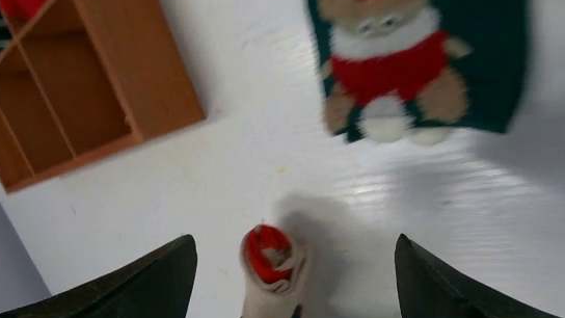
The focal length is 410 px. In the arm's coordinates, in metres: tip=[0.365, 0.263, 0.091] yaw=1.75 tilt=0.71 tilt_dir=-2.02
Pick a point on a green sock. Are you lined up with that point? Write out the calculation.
Green sock: at (488, 43)
Spot straight below the gripper: (387, 175)
Gap right in the picture ≈ 0.040 m
Gap up in the picture ≈ 0.067 m
Picture right, in the arm's axes = (cos(yaw), sin(yaw)) = (cos(1.75), sin(1.75)) = (-0.178, 0.984)
Picture up, in the arm's axes = (-sin(yaw), cos(yaw)) = (-0.984, -0.178)
Move = gap right * picture right + gap up * picture up = 0.040 * (-0.178, 0.984) + 0.067 * (-0.984, -0.178) = (-0.073, 0.027) m
New position = tip + move = (0.365, 0.263) + (-0.073, 0.027) = (0.292, 0.290) m
Distance to move = sqrt((-0.073)^2 + 0.027^2) = 0.078 m
Lined up (within 0.02 m)? 0.078 >= 0.02, so no
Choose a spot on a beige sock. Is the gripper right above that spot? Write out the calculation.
Beige sock: at (268, 288)
Spot straight below the gripper: (387, 175)
Gap right in the picture ≈ -0.040 m
Gap up in the picture ≈ -0.058 m
Picture right, in the arm's axes = (cos(yaw), sin(yaw)) = (cos(1.75), sin(1.75)) = (-0.178, 0.984)
Picture up, in the arm's axes = (-sin(yaw), cos(yaw)) = (-0.984, -0.178)
Move = gap right * picture right + gap up * picture up = -0.040 * (-0.178, 0.984) + (-0.058) * (-0.984, -0.178) = (0.064, -0.029) m
New position = tip + move = (0.365, 0.263) + (0.064, -0.029) = (0.429, 0.234) m
Distance to move = sqrt(0.064^2 + (-0.029)^2) = 0.070 m
Lined up (within 0.02 m)? 0.070 >= 0.02, so no
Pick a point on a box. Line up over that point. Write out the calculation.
Box: at (164, 75)
Spot straight below the gripper: (387, 175)
Gap right in the picture ≈ -0.137 m
Gap up in the picture ≈ 0.039 m
Picture right, in the arm's axes = (cos(yaw), sin(yaw)) = (cos(1.75), sin(1.75)) = (-0.178, 0.984)
Picture up, in the arm's axes = (-sin(yaw), cos(yaw)) = (-0.984, -0.178)
Move = gap right * picture right + gap up * picture up = -0.137 * (-0.178, 0.984) + 0.039 * (-0.984, -0.178) = (-0.014, -0.142) m
New position = tip + move = (0.365, 0.263) + (-0.014, -0.142) = (0.351, 0.121) m
Distance to move = sqrt((-0.014)^2 + (-0.142)^2) = 0.143 m
Lined up before the move (within 0.02 m)? 0.143 >= 0.02, so no
